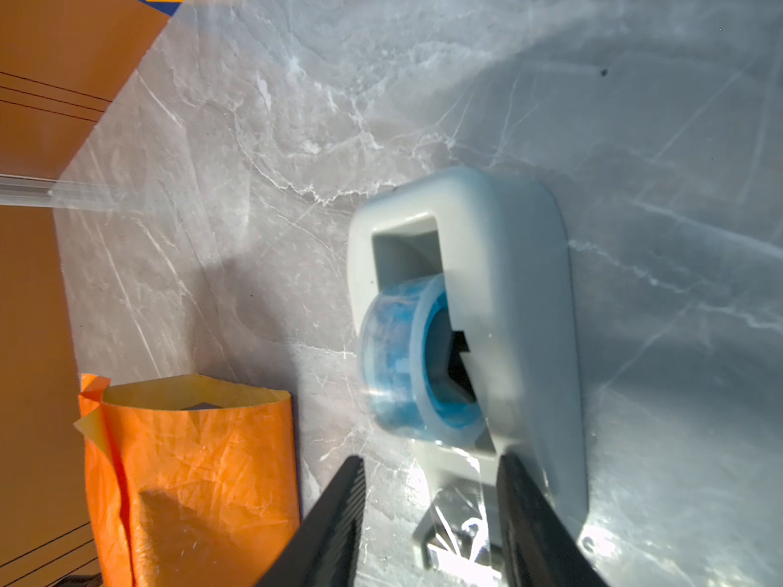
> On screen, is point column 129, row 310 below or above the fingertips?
above
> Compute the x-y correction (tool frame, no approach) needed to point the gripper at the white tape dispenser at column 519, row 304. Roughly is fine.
1 inch to the right / 2 inches up
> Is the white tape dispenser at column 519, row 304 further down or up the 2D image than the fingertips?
up
